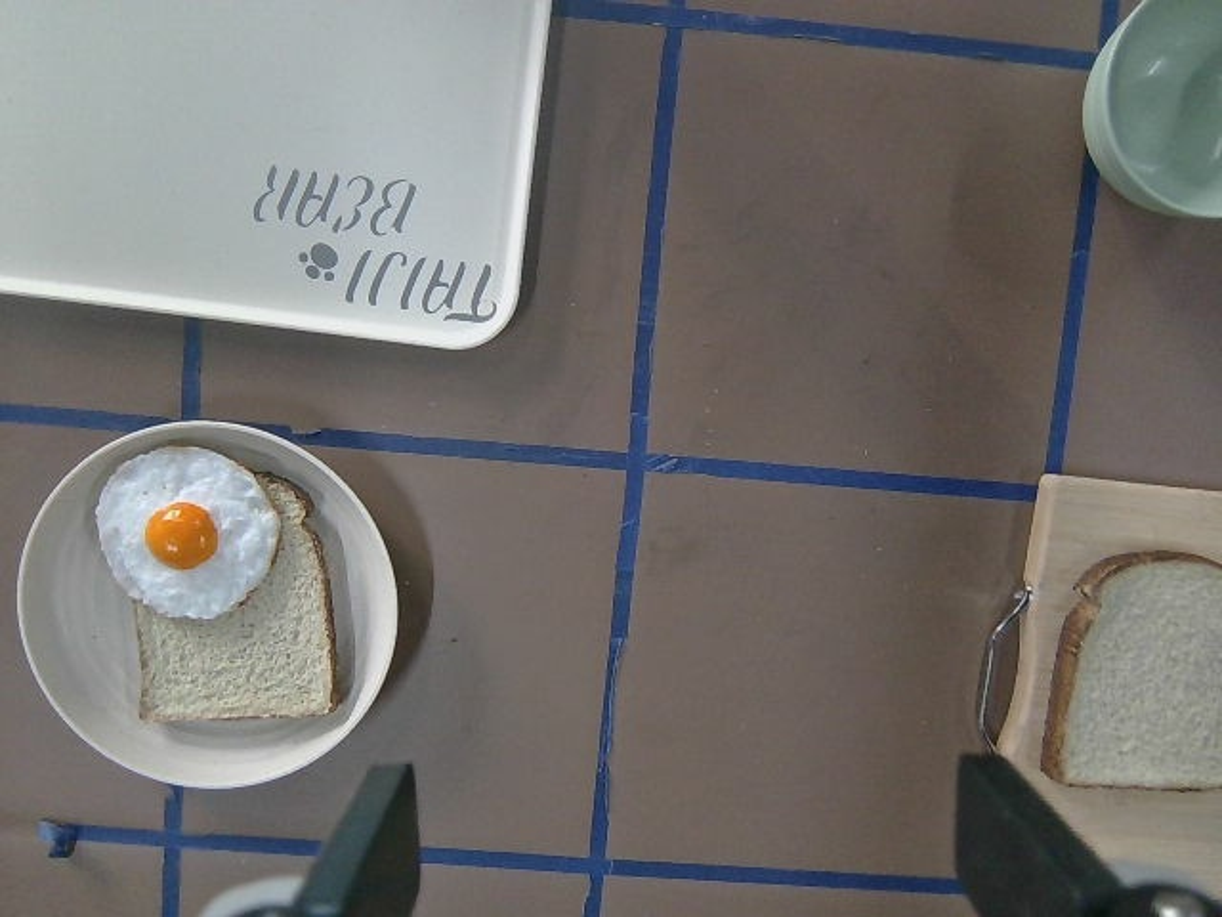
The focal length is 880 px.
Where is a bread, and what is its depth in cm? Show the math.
Position in the image: (1135, 705)
Edge pixels: (1131, 554), (1131, 786)
Span in pixels = 786 − 554 = 232 px
Actual span ≈ 13.2 cm
Depth = focal length × actual span / span in pixels = 880 × 13.2 / 232 = 50.1 cm
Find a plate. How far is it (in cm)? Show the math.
Position in the image: (73, 612)
Edge pixels: (73, 471), (341, 738)
Span in pixels = √((341 − 73)² + (738 − 471)²) = 378 px
Actual span ≈ 19.8 cm
Depth = focal length × actual span / span in pixels = 880 × 19.8 / 378 = 46.1 cm
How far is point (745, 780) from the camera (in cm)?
51.4
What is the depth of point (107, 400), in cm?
47.9
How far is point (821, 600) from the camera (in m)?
0.505
